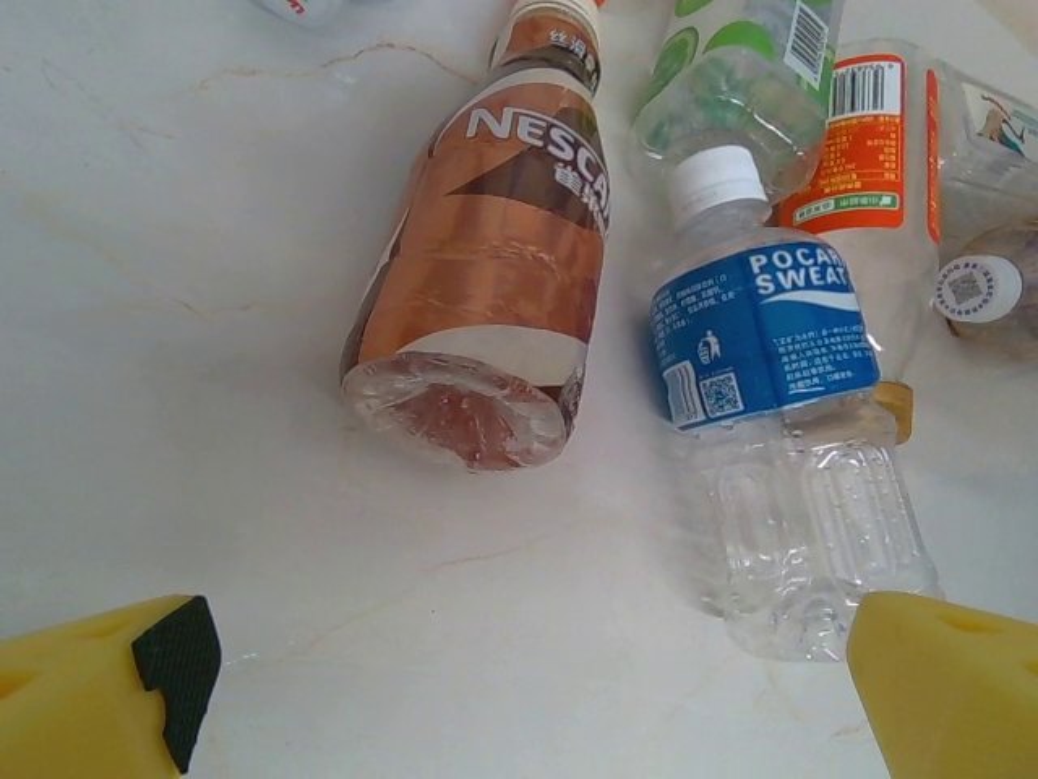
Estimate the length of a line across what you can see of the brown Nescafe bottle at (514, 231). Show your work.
Actual size ≈ 4.9 cm
Endpoints: (403, 209), (602, 249)
Apparent size = sqrt((602 - 403)^2 + (249 - 209)^2) = 203 px
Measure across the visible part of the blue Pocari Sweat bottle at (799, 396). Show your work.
Actual size ≈ 6.2 cm
Endpoints: (679, 430), (878, 375)
Apparent size = sqrt((878 - 679)^2 + (430 - 375)^2) = 206 px
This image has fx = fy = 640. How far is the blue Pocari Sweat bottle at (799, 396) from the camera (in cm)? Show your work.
Distance = focal length * actual size / apparent size = 640 * 6.2 / 206 = 19.3 cm
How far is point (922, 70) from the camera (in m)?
0.247
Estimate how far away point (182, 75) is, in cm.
17.4
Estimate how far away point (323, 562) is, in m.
0.163
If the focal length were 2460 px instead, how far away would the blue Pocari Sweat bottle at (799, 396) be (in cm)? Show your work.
Distance = focal length * actual size / apparent size = 2460 * 6.2 / 206 = 74.0 cm
